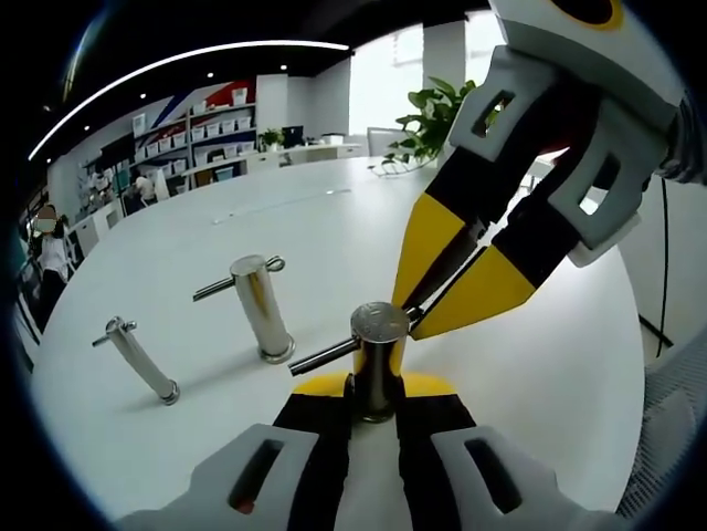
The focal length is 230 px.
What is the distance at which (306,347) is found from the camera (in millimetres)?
142

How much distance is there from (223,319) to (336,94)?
503.4 cm

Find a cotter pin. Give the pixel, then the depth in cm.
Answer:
[326,356], 6.8 cm

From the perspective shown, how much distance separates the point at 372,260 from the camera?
0.236 metres

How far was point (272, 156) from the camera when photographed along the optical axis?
231.8 cm

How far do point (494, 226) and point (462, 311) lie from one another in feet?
1.072

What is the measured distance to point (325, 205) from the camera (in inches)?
15.58

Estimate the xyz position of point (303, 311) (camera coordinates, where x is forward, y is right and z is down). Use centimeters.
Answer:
(17.1, -4.9, 3.1)

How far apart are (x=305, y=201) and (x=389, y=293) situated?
0.304 metres

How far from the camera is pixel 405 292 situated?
0.282ft

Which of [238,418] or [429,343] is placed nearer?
[238,418]

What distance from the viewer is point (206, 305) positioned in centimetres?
16.9

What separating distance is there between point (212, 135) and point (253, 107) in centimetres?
102.9

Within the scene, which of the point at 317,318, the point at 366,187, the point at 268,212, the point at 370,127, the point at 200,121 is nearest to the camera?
the point at 317,318

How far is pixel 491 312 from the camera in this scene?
6.6 cm

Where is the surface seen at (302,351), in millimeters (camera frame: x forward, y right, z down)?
(139, -42, 51)

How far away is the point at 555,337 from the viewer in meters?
0.139

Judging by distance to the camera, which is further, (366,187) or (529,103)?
(366,187)
